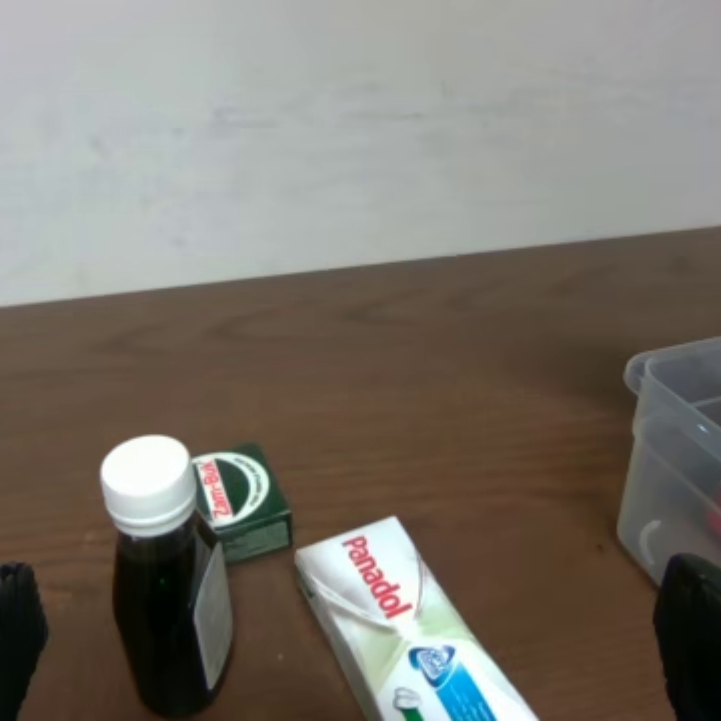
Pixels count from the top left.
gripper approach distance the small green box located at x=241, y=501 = 19 centimetres
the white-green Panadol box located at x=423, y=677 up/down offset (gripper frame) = down: 13 centimetres
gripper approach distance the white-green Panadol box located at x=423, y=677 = 9 centimetres
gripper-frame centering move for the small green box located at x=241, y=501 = left: 5 centimetres / down: 13 centimetres
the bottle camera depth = 22 centimetres
